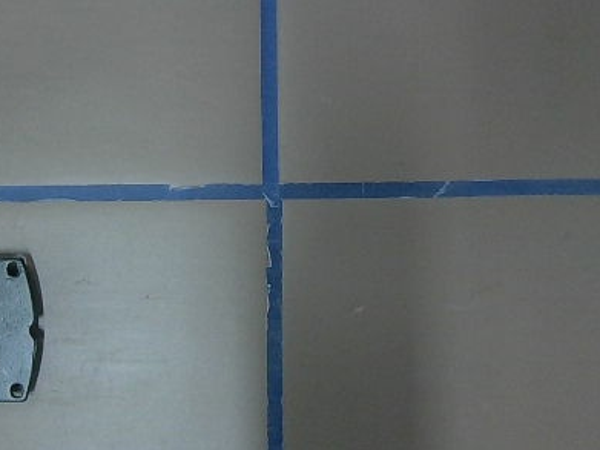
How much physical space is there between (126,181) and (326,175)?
0.122m

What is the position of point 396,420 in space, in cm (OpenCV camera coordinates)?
(6.0, 12.2, 45.3)

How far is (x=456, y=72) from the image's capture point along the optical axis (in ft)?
1.432

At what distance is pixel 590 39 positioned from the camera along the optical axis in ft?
1.444

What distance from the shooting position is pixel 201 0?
1.385 ft

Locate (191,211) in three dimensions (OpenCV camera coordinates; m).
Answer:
(-0.067, -0.008, 0.433)

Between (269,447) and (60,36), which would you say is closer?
(60,36)

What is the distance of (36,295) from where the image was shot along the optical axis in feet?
1.393

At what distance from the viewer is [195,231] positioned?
434 mm

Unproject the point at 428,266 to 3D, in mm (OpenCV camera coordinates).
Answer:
(79, 26, 446)

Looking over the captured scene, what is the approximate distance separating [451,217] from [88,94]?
234 millimetres

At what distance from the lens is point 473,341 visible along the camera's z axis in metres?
0.452

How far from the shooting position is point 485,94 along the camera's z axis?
43.9 centimetres

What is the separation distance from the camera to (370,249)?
1.451 ft

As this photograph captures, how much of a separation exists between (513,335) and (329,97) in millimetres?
186

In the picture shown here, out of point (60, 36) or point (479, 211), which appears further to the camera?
point (479, 211)

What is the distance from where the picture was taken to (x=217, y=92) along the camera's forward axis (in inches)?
16.83

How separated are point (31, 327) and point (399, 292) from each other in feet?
0.744

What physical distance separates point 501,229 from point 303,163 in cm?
12.8

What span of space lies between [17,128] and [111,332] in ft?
0.454

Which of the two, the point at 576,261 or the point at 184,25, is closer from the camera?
the point at 184,25
